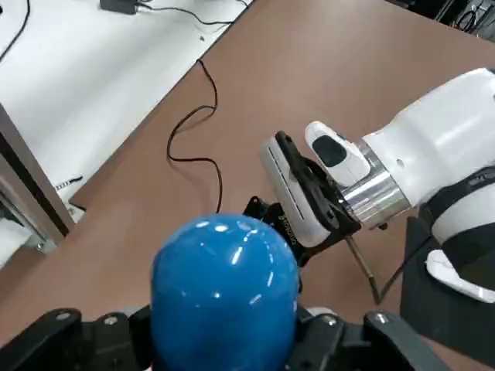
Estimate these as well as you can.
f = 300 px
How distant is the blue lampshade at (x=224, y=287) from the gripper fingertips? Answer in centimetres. 6.1
